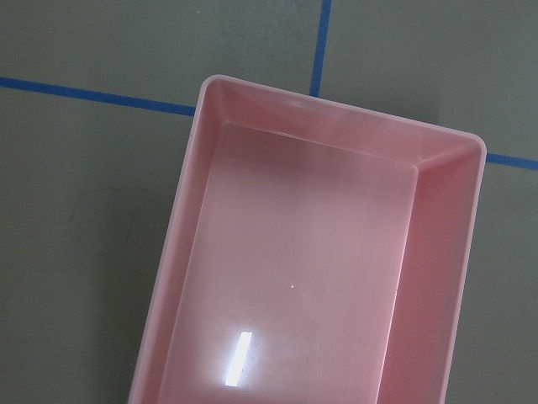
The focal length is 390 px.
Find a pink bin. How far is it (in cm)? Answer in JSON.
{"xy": [308, 286], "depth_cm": 41.1}
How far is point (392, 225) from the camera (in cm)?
42.2
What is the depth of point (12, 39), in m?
0.40
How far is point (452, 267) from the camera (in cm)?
33.6
